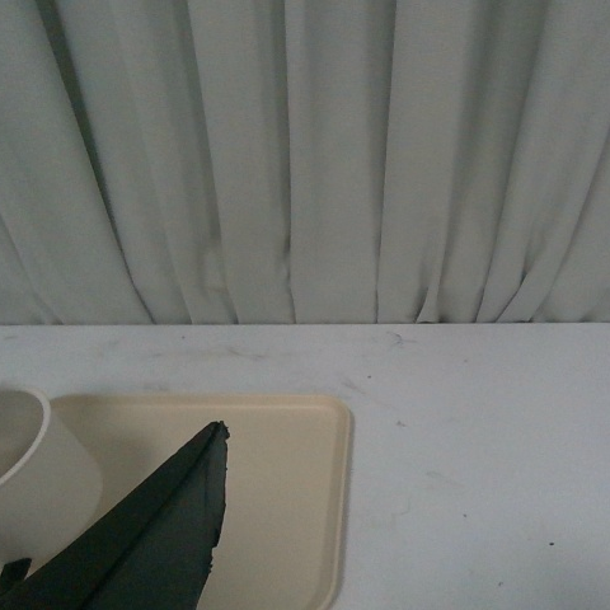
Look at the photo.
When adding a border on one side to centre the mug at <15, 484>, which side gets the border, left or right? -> left
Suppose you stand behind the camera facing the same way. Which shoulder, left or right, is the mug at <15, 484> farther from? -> right
